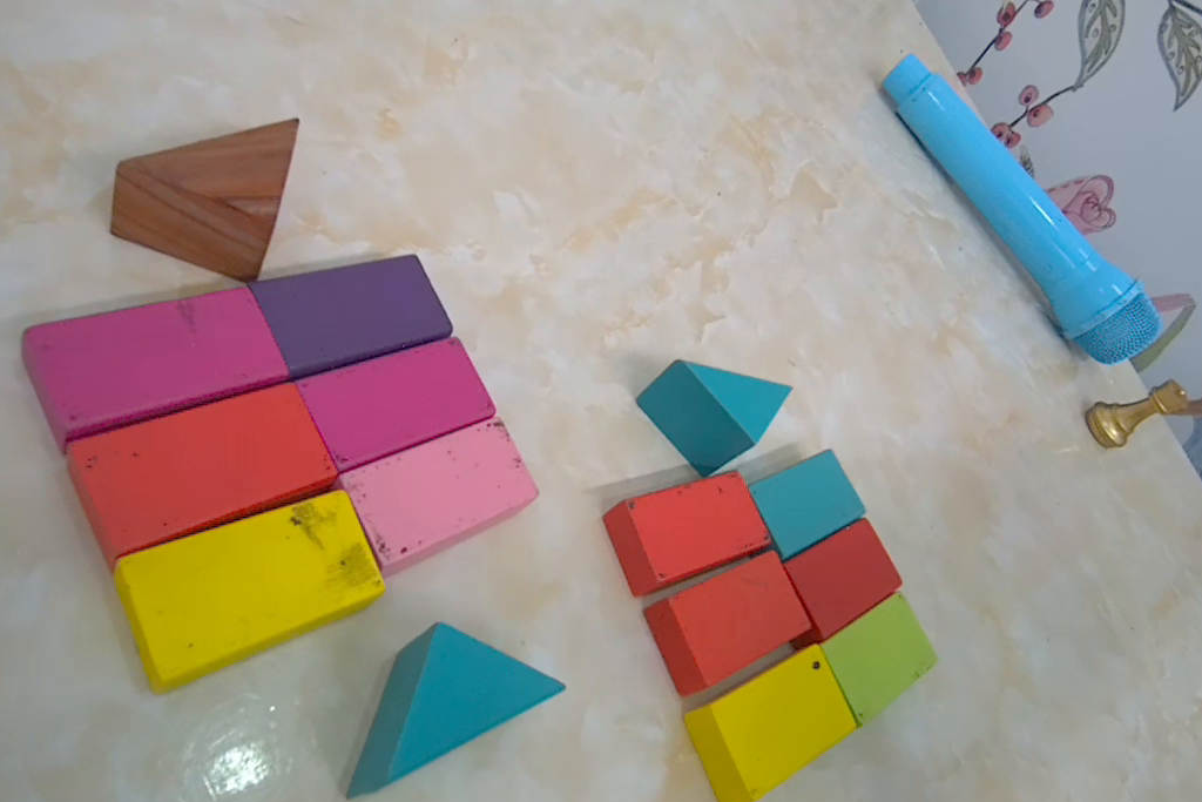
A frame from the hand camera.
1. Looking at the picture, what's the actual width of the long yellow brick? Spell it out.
Three centimetres
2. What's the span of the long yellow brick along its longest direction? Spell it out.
Six centimetres
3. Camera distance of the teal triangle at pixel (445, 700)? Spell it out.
Nineteen centimetres
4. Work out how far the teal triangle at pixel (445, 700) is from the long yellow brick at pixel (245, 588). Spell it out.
Six centimetres
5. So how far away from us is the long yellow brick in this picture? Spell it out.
Twenty centimetres
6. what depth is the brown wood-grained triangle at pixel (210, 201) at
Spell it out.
Twenty-two centimetres
